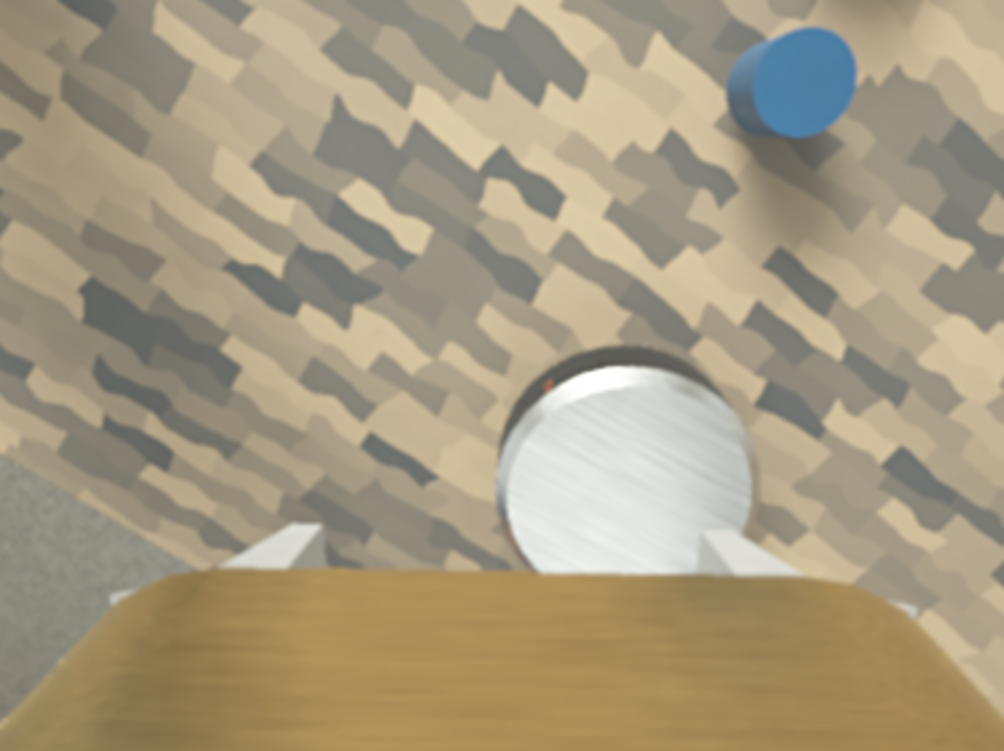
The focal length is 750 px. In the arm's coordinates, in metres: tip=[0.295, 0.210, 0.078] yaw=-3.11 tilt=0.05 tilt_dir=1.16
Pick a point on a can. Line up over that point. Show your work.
Can: pixel (623, 464)
Spot straight below the gripper: (520, 363)
Offset right in the image ~ 0.033 m
Offset up in the image ~ -0.022 m
Image right, in the arm's axes = (cos(yaw), sin(yaw)) = (cos(-3.11), sin(-3.11)) = (-1.000, -0.032)
Image up, in the arm's axes = (-sin(yaw), cos(yaw)) = (0.032, -1.000)
Move = offset right * image right + offset up * image up = 0.033 * (-1.000, -0.032) + (-0.022) * (0.032, -1.000) = (-0.034, 0.021) m
New position = tip + move = (0.295, 0.210) + (-0.034, 0.021) = (0.261, 0.231) m
Distance to move = sqrt((-0.034)**2 + 0.021**2) = 0.040 m
Lined up before the move (within 0.02 m)? 0.040 >= 0.02, so no
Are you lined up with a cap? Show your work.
Cap: pixel (792, 84)
Spot straight below the gripper: (520, 363)
Offset right in the image ~ 0.072 m
Offset up in the image ~ 0.088 m
Image right, in the arm's axes = (cos(yaw), sin(yaw)) = (cos(-3.11), sin(-3.11)) = (-1.000, -0.032)
Image up, in the arm's axes = (-sin(yaw), cos(yaw)) = (0.032, -1.000)
Move = offset right * image right + offset up * image up = 0.072 * (-1.000, -0.032) + 0.088 * (0.032, -1.000) = (-0.069, -0.090) m
New position = tip + move = (0.295, 0.210) + (-0.069, -0.090) = (0.226, 0.120) m
Distance to move = sqrt((-0.069)**2 + (-0.090)**2) = 0.113 m
Lined up (within 0.02 m)? 0.113 >= 0.02, so no
